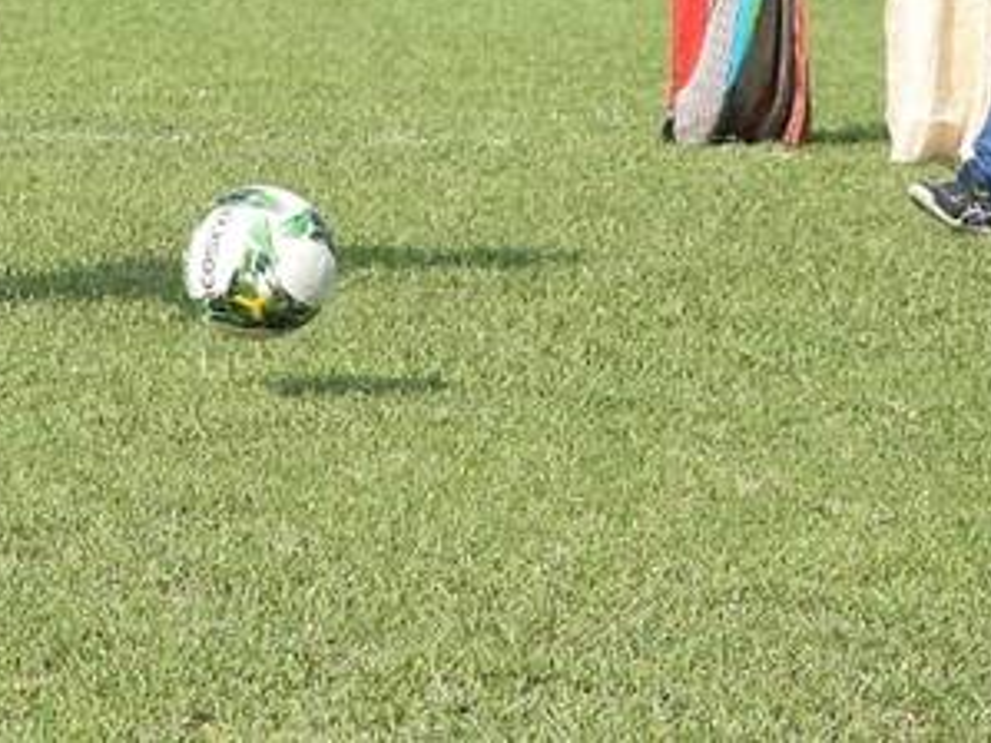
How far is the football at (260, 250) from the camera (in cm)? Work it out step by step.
Edges: (181, 261), (336, 261)
Physical span ≈ 27.9 cm
Span in pixels = 336 - 181 = 155 px
Focal length ≈ 3930 px
Distance from the camera = focal length · physical span / span in pixels = 3930 · 27.9 / 155 = 707.4 cm
